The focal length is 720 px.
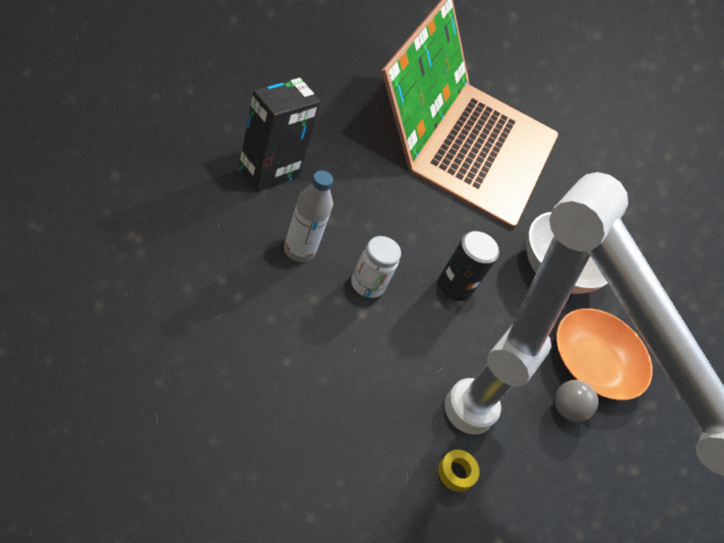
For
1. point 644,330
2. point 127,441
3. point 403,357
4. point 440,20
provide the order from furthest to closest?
point 440,20
point 403,357
point 127,441
point 644,330

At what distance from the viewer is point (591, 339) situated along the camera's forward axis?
4.216 feet

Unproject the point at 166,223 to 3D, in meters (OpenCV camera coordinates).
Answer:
(-0.324, -0.080, 1.188)

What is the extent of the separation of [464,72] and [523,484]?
0.924 m

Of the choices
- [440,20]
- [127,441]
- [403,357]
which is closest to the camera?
[127,441]

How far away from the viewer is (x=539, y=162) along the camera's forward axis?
1.533m

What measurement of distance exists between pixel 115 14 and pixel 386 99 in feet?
1.906

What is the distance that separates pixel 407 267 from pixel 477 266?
147 mm

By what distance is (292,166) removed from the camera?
1.290 metres

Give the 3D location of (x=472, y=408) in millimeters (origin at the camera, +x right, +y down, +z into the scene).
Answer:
(167, 207, 1082)

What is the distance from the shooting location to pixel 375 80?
1.567 meters

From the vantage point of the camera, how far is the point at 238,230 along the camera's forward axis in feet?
4.004

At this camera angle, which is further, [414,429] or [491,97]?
[491,97]

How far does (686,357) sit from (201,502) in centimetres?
62.7

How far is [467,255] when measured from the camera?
1168 mm

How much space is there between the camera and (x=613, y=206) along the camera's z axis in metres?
0.775

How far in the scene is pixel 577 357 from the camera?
4.107ft

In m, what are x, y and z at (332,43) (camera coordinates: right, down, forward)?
(-0.066, -0.508, 1.602)

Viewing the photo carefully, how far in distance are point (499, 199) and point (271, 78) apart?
526 mm

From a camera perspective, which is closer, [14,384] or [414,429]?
[14,384]

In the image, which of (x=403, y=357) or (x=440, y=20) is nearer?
(x=403, y=357)

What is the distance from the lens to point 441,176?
1.423m

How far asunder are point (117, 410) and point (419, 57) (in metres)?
0.861
